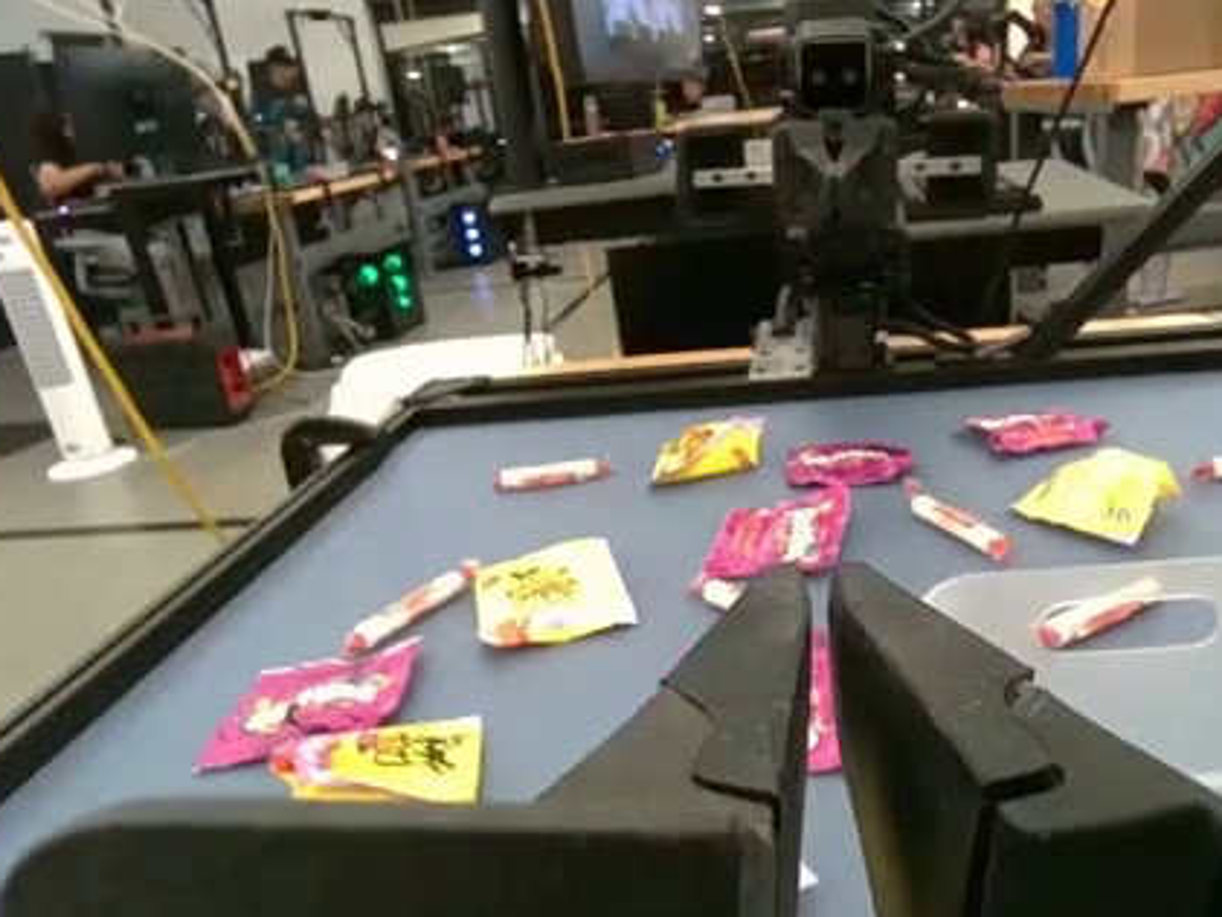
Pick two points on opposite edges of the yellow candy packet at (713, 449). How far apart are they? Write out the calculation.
Actual span ≈ 7.1 cm
Endpoints: (656, 460), (759, 441)
Span in pixels = √((759 − 656)² + (460 − 441)²) = 105 px
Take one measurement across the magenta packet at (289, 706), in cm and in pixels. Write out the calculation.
Actual span ≈ 8.5 cm
Endpoints: (219, 728), (411, 671)
Span in pixels = √((411 − 219)² + (728 − 671)²) = 200 px
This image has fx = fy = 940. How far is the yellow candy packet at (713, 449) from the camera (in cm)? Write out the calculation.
Depth = focal length × actual span ÷ span in pixels = 940 × 7.1 ÷ 105 = 63.6 cm
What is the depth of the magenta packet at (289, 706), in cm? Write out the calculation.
Depth = focal length × actual span ÷ span in pixels = 940 × 8.5 ÷ 200 = 40.0 cm
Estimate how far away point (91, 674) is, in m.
0.437
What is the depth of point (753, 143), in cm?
58.1
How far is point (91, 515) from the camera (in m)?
3.162
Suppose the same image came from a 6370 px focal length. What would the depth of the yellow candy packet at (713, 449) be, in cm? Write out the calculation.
Depth = focal length × actual span ÷ span in pixels = 6370 × 7.1 ÷ 105 = 430.7 cm
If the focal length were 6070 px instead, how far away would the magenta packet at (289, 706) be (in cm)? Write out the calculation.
Depth = focal length × actual span ÷ span in pixels = 6070 × 8.5 ÷ 200 = 258.0 cm
